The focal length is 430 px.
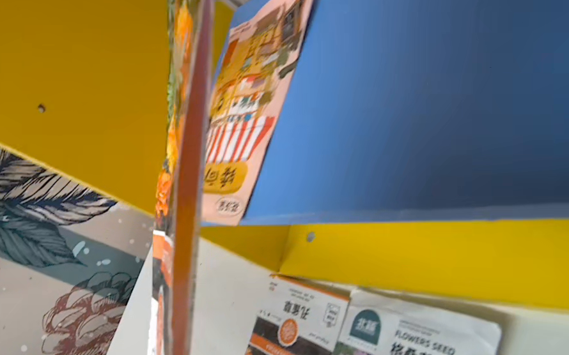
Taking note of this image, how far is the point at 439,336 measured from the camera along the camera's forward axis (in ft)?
1.005

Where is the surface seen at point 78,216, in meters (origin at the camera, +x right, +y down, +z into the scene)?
(-0.353, 0.059, 0.680)

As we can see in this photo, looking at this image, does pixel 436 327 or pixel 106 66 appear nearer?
pixel 436 327

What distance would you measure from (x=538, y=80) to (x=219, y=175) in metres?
0.186

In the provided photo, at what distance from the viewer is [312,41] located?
303 millimetres

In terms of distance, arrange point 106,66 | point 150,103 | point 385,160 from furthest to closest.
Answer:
point 150,103
point 106,66
point 385,160

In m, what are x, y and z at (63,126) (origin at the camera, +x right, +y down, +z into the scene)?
(-0.169, -0.039, 0.306)

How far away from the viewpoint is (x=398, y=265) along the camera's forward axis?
353mm

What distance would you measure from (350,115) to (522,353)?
166mm

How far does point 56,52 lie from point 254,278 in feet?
0.955

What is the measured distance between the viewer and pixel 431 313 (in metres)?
0.319

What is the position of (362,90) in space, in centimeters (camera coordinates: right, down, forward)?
(3.6, -4.0, 24.8)

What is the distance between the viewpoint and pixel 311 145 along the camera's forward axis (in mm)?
259

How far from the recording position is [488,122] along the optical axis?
0.191 metres

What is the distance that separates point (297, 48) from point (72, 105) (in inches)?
6.69

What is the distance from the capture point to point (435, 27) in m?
0.231

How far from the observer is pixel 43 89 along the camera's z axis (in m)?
0.298

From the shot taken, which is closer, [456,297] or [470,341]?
[470,341]

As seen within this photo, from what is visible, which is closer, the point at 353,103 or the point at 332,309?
the point at 353,103

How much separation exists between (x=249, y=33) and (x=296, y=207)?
190 millimetres

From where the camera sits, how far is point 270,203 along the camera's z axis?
0.866 ft

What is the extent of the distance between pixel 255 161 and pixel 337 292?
15.4 centimetres

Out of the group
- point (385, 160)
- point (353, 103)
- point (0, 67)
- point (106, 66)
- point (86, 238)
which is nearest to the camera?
point (385, 160)
